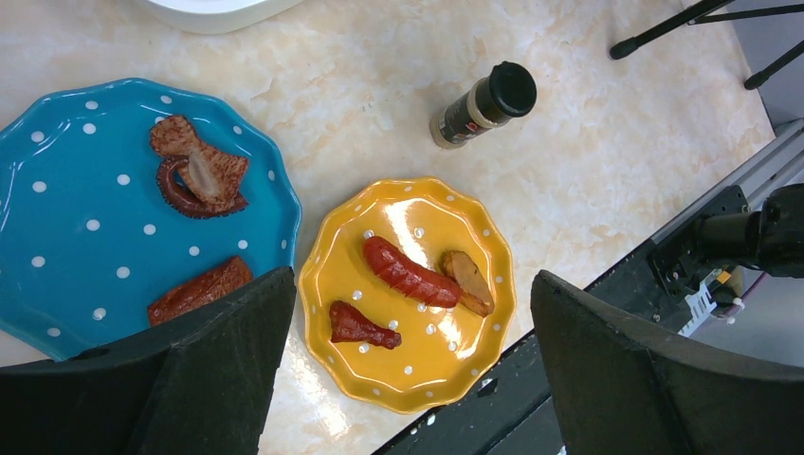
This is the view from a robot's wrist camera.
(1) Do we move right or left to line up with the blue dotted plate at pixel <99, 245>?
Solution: left
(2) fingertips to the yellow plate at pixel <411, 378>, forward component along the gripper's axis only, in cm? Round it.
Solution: about 5 cm
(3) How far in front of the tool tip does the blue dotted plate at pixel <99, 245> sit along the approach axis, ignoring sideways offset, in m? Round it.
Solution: about 0.09 m
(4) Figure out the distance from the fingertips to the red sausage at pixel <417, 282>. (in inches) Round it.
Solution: about 7 in
